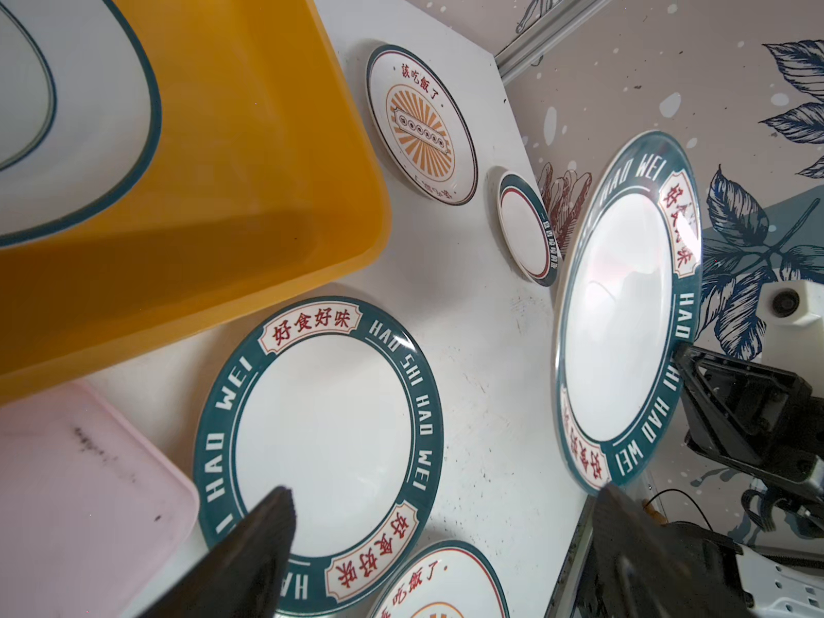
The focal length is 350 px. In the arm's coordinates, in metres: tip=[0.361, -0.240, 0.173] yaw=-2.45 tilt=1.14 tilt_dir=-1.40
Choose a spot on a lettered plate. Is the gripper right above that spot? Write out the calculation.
Lettered plate: at (419, 119)
Spot straight below the gripper: (234, 493)
Offset right in the image ~ 0.116 m
Offset up in the image ~ 0.367 m
Image right, in the arm's axes = (cos(yaw), sin(yaw)) = (cos(-2.45), sin(-2.45)) = (-0.770, -0.638)
Image up, in the arm's axes = (-sin(yaw), cos(yaw)) = (0.638, -0.770)
Move = offset right * image right + offset up * image up = 0.116 * (-0.770, -0.638) + 0.367 * (0.638, -0.770) = (0.145, -0.357) m
Goal = tip + move = (0.361, -0.240) + (0.145, -0.357) = (0.506, -0.597) m
Distance to move = sqrt(0.145**2 + (-0.357)**2) = 0.385 m
Lined up (within 0.02 m)? 0.385 >= 0.02, so no
